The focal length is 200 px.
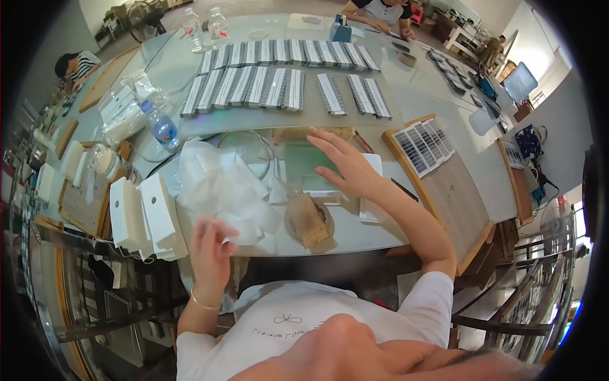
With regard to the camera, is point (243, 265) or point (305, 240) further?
point (243, 265)

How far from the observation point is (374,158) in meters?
0.451

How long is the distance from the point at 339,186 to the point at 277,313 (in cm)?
26.6

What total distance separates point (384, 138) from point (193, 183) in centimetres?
51.4

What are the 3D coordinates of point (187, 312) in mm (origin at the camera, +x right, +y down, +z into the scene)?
(-247, 259, 310)

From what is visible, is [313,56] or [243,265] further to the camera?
[243,265]

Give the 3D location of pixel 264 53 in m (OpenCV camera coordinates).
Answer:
(-0.103, -0.386, 0.436)

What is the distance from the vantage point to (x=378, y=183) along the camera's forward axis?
333 mm

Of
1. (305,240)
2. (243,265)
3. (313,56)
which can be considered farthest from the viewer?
(243,265)

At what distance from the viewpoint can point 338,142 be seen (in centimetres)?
34.4

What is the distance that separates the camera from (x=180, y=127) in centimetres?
37.5

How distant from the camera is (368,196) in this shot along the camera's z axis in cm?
34.3

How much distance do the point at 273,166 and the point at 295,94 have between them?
0.174m

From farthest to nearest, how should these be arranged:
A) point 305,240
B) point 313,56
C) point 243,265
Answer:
1. point 243,265
2. point 313,56
3. point 305,240

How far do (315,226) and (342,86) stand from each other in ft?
1.085

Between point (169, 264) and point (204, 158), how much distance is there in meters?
0.606

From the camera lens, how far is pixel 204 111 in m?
0.376

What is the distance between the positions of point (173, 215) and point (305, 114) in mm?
389

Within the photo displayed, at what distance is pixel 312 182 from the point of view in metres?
0.452

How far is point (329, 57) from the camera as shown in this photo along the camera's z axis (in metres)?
0.437

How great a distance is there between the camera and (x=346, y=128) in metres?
0.426

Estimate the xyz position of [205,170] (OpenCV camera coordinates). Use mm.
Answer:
(-201, -46, 374)

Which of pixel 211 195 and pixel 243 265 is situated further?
pixel 243 265
